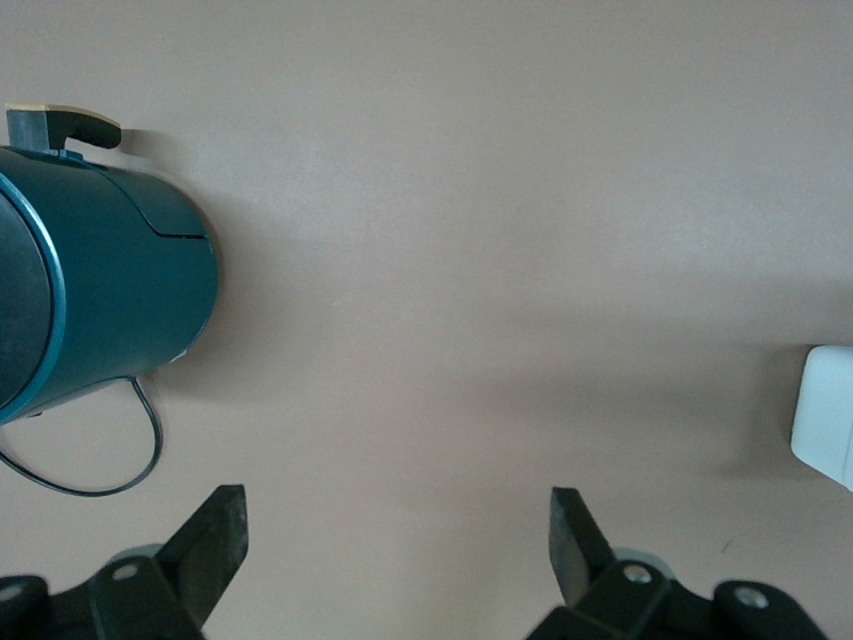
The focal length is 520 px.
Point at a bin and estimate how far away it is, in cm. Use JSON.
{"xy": [829, 412], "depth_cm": 55.7}
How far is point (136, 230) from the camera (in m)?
0.452
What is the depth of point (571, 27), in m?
0.560
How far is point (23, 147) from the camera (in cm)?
46.2
